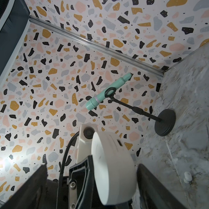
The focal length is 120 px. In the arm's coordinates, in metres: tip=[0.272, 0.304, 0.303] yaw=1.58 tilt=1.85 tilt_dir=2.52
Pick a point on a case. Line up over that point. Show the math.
Case: pixel (115, 168)
Spot straight below the gripper: (101, 176)
Gap right in the image ≈ 0.012 m
Gap up in the image ≈ -0.013 m, after correcting for the viewing angle (in raw pixels, the point is above the landing spot)
Image right, in the arm's axes = (cos(yaw), sin(yaw)) = (cos(1.58), sin(1.58)) = (-0.009, 1.000)
Image up, in the arm's axes = (-sin(yaw), cos(yaw)) = (-1.000, -0.009)
Move = gap right · image right + gap up · image up = 0.012 · (-0.009, 1.000) + (-0.013) · (-1.000, -0.009) = (0.013, 0.012) m
New position = tip + move = (0.272, 0.304) + (0.013, 0.012) = (0.285, 0.316) m
Distance to move = √(0.013² + 0.012²) = 0.018 m
Lined up before the move (within 0.02 m)? 0.018 < 0.02, so yes
